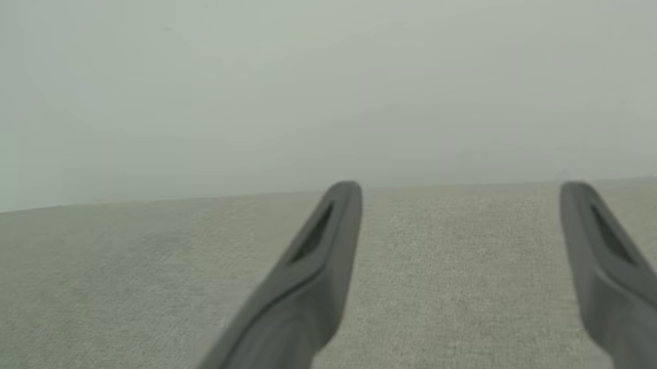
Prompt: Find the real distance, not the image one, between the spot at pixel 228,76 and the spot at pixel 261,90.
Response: approx. 4.8 cm

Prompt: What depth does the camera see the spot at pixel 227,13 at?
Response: approx. 68.8 cm

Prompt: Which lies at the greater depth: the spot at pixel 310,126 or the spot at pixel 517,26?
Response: the spot at pixel 310,126

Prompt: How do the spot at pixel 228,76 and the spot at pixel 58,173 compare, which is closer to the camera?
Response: the spot at pixel 228,76

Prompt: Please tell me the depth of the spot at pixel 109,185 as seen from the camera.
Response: approx. 91.0 cm

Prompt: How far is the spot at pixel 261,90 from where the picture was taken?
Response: approx. 72.3 cm

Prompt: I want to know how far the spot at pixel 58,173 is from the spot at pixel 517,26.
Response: approx. 77.5 cm

